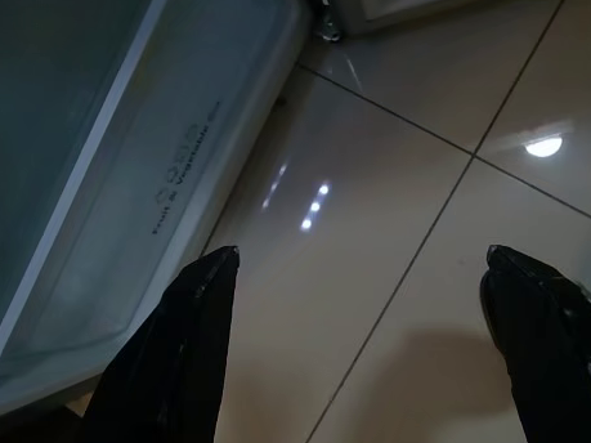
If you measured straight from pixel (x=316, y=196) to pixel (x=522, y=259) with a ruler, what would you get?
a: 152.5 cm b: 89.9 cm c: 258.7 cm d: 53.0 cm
d
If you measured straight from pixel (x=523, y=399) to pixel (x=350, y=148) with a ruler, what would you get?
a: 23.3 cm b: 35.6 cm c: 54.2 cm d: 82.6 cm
c
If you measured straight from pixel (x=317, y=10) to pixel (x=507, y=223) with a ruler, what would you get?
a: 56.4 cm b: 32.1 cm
b
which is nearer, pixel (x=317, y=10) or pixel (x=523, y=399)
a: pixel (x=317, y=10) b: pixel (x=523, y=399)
b
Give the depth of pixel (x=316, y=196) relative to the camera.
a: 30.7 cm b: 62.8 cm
b
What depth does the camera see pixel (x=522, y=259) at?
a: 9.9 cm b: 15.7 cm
a
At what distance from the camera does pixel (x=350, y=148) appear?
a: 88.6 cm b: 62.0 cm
b
